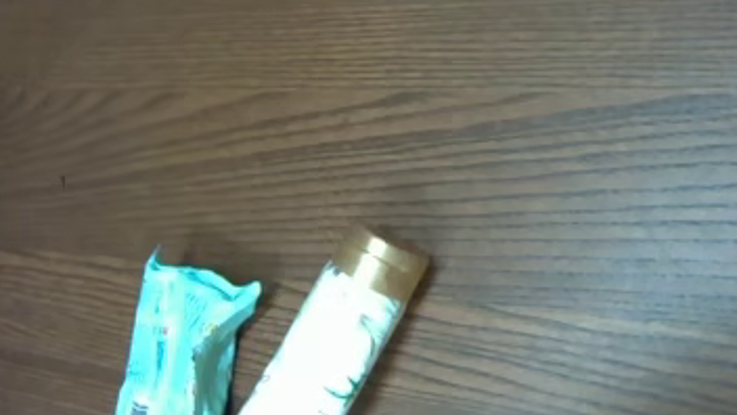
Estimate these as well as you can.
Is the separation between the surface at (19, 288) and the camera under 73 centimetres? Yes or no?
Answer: yes
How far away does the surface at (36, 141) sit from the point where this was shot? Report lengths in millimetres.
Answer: 542
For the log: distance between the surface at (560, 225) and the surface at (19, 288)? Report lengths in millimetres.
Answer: 396
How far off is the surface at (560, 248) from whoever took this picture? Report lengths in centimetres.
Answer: 35.5
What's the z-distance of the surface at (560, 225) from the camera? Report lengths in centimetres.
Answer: 35.7
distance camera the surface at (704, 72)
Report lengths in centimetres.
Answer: 33.6
